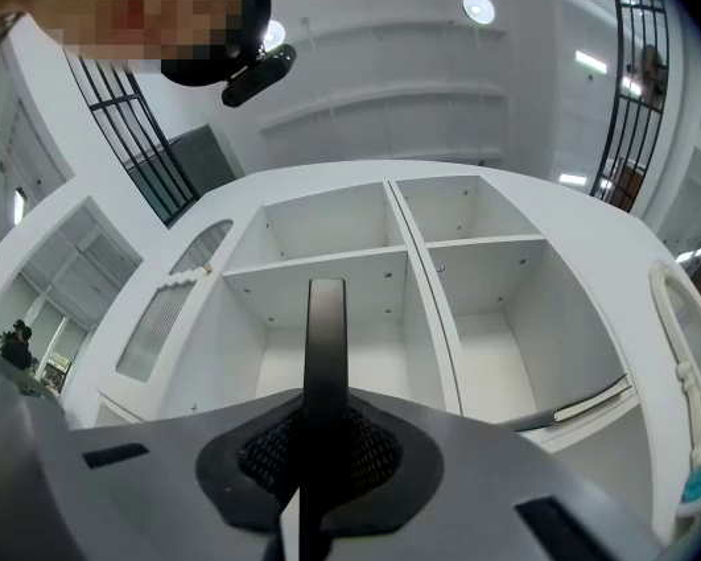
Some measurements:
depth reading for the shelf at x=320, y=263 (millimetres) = 367
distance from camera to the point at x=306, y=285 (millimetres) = 414
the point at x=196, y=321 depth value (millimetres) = 298
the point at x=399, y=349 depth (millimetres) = 470
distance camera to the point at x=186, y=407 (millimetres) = 233
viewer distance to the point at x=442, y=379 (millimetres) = 199
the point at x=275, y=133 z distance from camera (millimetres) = 2838
